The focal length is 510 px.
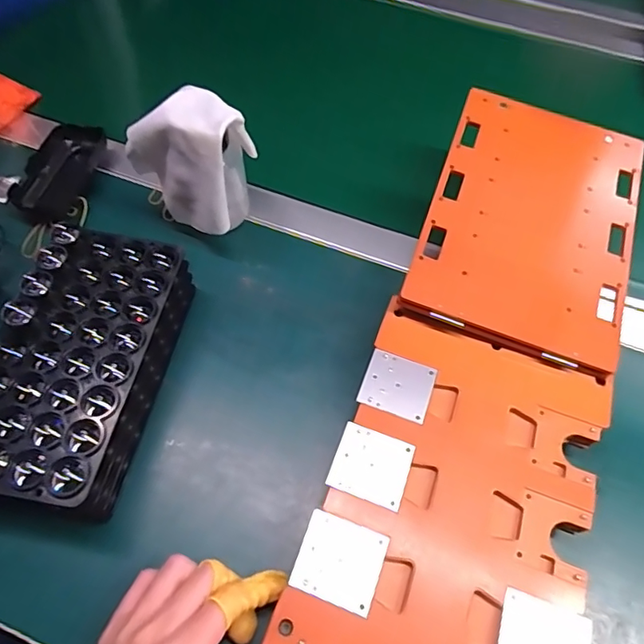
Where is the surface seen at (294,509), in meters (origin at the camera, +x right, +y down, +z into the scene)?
(-0.018, 0.125, 0.342)

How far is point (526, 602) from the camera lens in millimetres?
293

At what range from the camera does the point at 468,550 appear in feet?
1.01

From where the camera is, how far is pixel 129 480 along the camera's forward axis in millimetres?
355

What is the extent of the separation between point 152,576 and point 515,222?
0.36 m

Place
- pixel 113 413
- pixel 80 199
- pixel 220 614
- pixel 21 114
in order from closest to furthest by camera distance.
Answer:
1. pixel 220 614
2. pixel 113 413
3. pixel 80 199
4. pixel 21 114

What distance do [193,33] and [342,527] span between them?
2.322ft

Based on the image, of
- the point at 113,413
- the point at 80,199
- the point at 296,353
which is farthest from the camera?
the point at 80,199

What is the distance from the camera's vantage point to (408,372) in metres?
0.36

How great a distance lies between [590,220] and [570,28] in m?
0.40

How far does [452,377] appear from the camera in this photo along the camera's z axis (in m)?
0.36

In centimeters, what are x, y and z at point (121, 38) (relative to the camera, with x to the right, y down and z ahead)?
(-34.1, -48.2, 86.2)

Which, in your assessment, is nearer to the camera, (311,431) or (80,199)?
(311,431)

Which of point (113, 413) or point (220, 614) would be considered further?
point (113, 413)

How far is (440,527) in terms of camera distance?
31.5 cm

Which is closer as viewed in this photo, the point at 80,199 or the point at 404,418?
the point at 404,418

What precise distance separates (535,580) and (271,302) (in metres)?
0.27

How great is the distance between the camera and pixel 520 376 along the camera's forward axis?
14.44 inches

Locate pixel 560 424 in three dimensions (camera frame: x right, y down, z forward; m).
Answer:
(0.164, 0.070, 0.351)

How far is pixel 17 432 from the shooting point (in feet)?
1.03

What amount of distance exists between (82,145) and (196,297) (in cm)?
21.2

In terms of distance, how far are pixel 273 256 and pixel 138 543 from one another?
0.25 metres

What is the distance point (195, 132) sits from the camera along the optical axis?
0.36m
